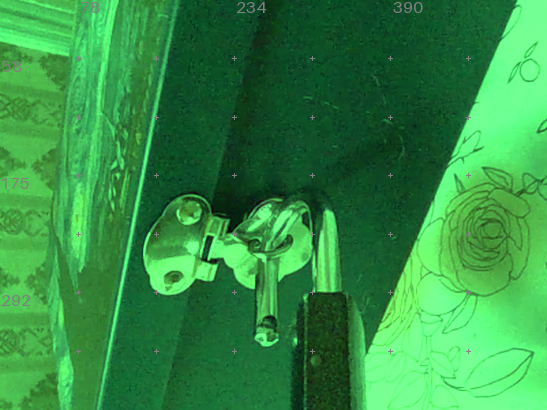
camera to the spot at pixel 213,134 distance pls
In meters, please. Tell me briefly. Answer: Around 0.101m.
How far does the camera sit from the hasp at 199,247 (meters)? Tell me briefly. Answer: It's 0.107m away.
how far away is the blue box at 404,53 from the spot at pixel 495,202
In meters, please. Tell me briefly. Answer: ~0.039m
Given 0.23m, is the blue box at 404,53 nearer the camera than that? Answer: Yes.
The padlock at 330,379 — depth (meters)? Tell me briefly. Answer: Roughly 0.087m.
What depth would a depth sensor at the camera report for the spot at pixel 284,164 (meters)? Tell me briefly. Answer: Approximately 0.112m.
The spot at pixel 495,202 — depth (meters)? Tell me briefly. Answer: Estimated at 0.118m.
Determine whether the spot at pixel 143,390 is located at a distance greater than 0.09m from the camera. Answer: Yes.
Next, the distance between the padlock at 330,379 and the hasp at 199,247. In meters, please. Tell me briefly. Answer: Close to 0.038m.
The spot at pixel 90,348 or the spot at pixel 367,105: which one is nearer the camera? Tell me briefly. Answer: The spot at pixel 367,105 is closest.
